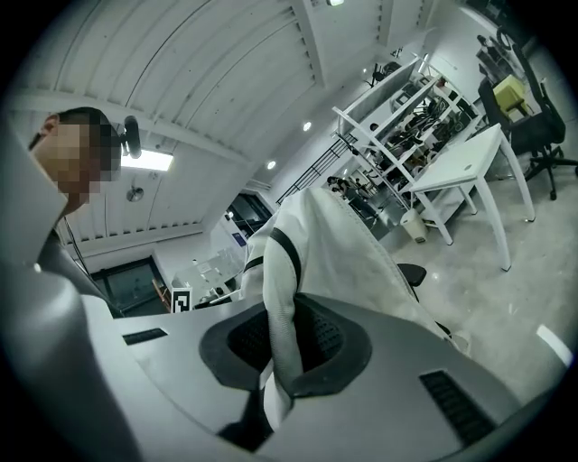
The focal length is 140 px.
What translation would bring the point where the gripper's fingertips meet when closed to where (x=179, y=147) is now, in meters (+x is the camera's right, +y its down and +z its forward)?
(-1.410, -1.037, 1.203)

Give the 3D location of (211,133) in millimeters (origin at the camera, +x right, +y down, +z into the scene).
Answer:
(-1079, -1258, 1510)

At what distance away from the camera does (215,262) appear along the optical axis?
2241 millimetres

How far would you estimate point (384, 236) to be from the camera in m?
2.148

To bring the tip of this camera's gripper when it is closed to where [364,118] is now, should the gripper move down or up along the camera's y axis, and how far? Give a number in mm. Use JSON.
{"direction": "up", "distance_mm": 1788}

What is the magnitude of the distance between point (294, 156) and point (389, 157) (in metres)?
6.970

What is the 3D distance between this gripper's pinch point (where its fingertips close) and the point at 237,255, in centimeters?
303.3

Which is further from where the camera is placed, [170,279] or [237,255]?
[237,255]

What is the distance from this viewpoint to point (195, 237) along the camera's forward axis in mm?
2724

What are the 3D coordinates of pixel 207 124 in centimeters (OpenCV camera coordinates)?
(-106.7, -129.3, 135.0)

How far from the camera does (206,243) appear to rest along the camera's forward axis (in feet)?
9.413

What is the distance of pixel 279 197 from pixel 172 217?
20.596ft

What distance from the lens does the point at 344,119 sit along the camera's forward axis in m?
1.480

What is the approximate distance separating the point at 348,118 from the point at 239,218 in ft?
15.324

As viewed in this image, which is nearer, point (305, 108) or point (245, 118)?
point (245, 118)

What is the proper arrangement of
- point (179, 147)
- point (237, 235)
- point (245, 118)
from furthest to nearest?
1. point (237, 235)
2. point (245, 118)
3. point (179, 147)

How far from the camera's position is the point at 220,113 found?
4.426 feet

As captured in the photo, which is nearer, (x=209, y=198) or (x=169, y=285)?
(x=169, y=285)

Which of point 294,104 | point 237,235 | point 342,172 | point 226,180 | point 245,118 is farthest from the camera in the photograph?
point 342,172

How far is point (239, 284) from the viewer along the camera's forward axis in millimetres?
2259

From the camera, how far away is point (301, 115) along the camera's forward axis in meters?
2.294

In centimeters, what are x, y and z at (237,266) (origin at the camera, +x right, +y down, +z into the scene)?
(-105.9, 85.4, 258.5)

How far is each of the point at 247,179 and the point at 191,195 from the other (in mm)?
1110

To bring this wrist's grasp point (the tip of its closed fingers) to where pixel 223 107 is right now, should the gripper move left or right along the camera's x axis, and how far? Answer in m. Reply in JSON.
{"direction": "left", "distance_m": 0.844}

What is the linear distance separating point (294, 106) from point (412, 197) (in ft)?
7.899

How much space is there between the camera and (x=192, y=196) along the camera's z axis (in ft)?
7.116

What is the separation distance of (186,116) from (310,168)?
267.96 inches
